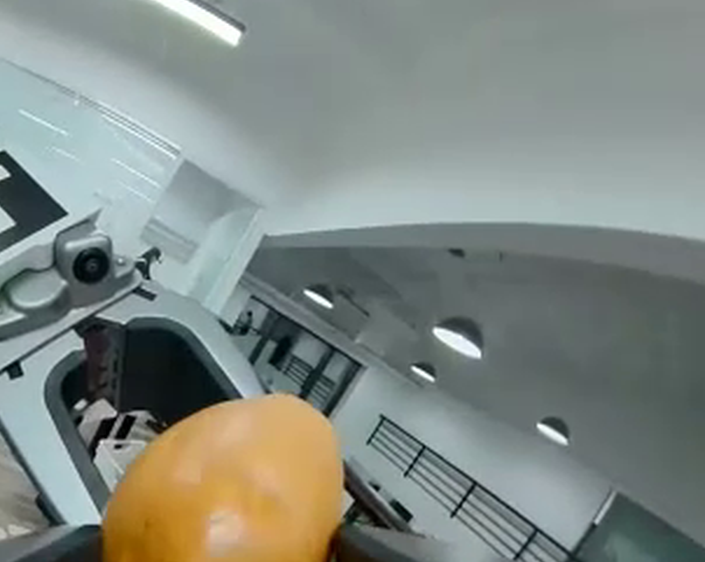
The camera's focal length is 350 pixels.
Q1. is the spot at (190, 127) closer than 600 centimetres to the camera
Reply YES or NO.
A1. YES

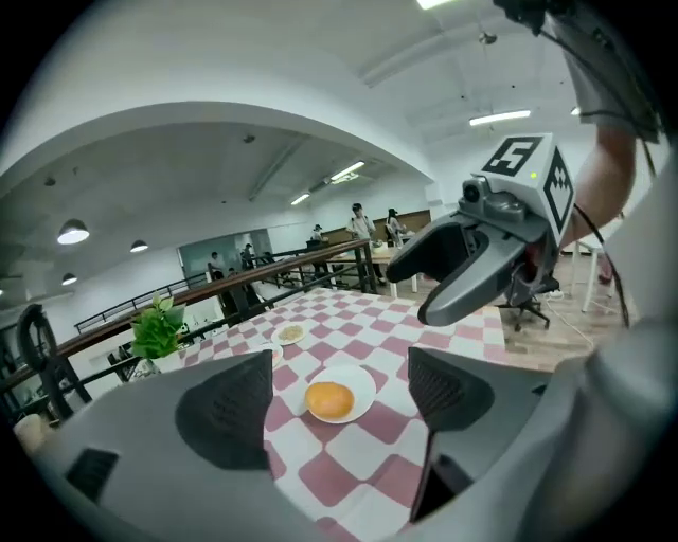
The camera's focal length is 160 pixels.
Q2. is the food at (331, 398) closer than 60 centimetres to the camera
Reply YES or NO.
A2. YES

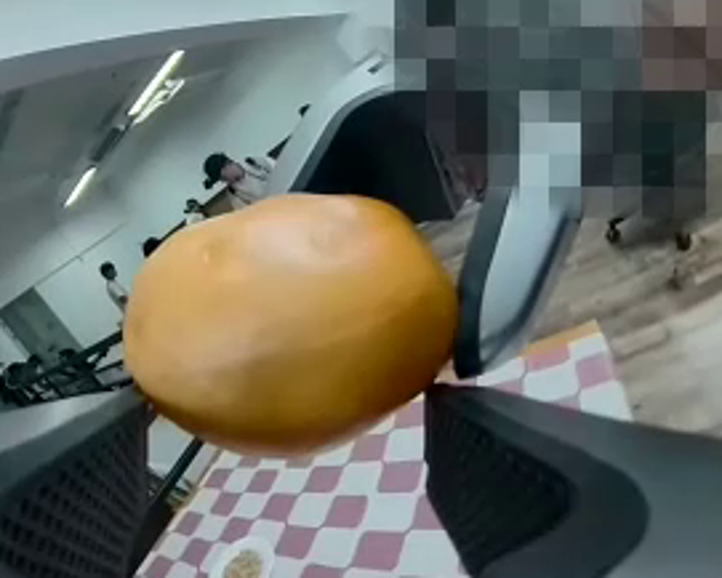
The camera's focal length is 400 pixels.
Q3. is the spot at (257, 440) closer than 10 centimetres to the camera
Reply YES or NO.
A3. YES

